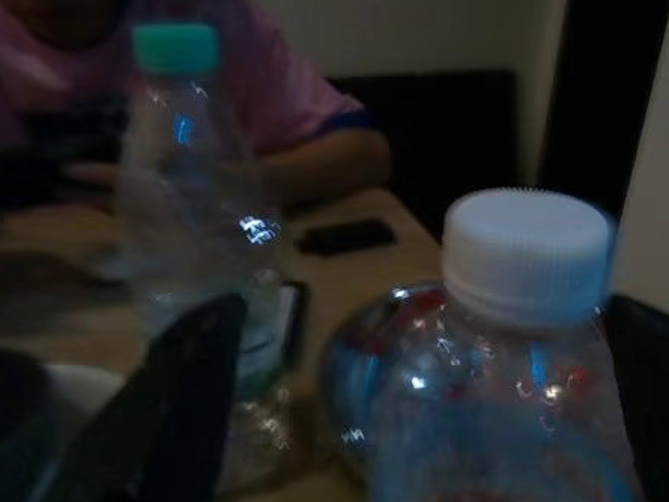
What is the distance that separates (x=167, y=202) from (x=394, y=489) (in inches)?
6.23

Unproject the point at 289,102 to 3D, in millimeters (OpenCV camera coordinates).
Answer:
(-50, -166, 696)

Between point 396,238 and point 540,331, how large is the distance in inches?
18.98

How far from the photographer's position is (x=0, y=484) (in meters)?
0.259

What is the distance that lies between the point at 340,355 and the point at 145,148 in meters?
0.144

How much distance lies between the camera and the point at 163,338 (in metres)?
0.088

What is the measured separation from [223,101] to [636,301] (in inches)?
7.87

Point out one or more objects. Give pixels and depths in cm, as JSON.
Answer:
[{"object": "bottle", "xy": [508, 411], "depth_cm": 11.2}]

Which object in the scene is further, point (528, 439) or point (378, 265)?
point (378, 265)

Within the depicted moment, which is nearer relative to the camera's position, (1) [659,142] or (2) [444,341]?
(2) [444,341]

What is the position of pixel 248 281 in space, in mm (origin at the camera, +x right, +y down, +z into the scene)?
(-36, 13, 268)

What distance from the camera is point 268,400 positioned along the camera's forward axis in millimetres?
309

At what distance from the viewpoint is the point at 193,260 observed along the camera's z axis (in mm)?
255

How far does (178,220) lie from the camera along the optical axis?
24.9 centimetres

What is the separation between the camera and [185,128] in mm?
244

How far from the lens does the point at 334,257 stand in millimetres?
546

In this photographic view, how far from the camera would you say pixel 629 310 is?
9.2 centimetres
